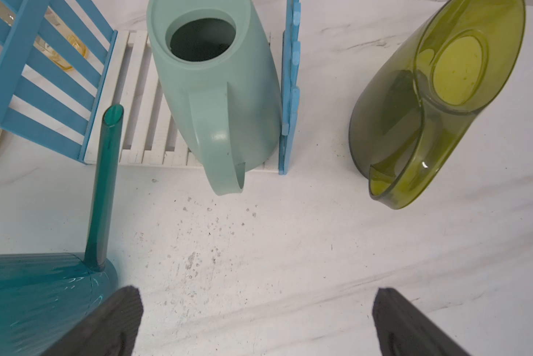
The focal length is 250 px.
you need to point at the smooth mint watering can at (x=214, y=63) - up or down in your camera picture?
Up
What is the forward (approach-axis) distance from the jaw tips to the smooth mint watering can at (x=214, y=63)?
4.9 inches
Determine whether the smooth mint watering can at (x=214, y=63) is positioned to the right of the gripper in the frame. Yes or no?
No
